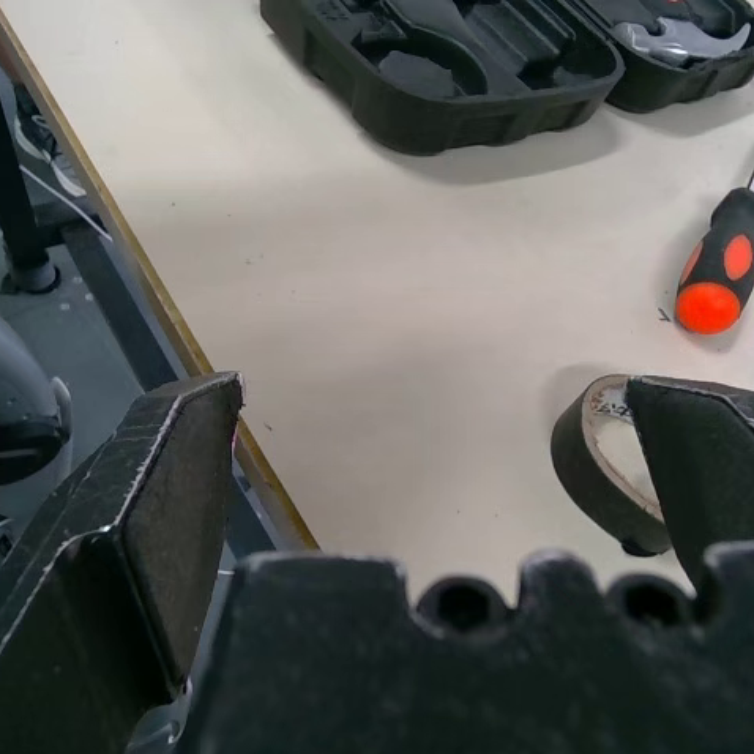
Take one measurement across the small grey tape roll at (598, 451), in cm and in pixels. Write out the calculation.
Physical size ≈ 4.6 cm
Edge pixels: (583, 391), (622, 543)
Apparent size = √((622 − 583)² + (543 − 391)²) = 157 px
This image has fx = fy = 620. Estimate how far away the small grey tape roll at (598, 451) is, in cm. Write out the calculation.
Depth = focal length × physical size / apparent size = 620 × 4.6 / 157 = 18.2 cm
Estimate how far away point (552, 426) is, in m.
0.198
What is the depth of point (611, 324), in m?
0.233
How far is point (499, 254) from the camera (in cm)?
23.8
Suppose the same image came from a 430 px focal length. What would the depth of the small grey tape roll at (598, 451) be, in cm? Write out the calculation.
Depth = focal length × physical size / apparent size = 430 × 4.6 / 157 = 12.6 cm
